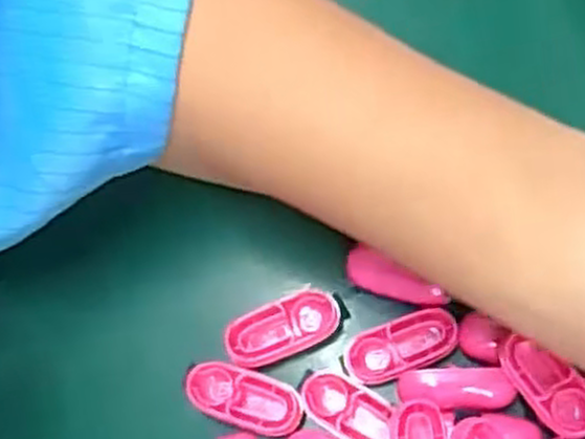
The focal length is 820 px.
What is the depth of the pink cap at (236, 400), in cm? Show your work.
Opposite edges: (185, 378), (302, 420)
Physical span ≈ 3.6 cm
Span in the image = √((302 - 185)² + (420 - 378)²) = 124 px
Distance from the camera = focal length · physical span / span in the image = 820 · 3.6 / 124 = 23.8 cm
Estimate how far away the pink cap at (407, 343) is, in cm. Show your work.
Opposite edges: (346, 370), (456, 324)
Physical span ≈ 3.5 cm
Span in the image = √((456 - 346)² + (370 - 324)²) = 119 px
Distance from the camera = focal length · physical span / span in the image = 820 · 3.5 / 119 = 24.1 cm
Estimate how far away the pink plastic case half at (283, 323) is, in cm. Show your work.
Opposite edges: (226, 352), (341, 306)
Physical span ≈ 3.7 cm
Span in the image = √((341 - 226)² + (352 - 306)²) = 124 px
Distance from the camera = focal length · physical span / span in the image = 820 · 3.7 / 124 = 24.5 cm
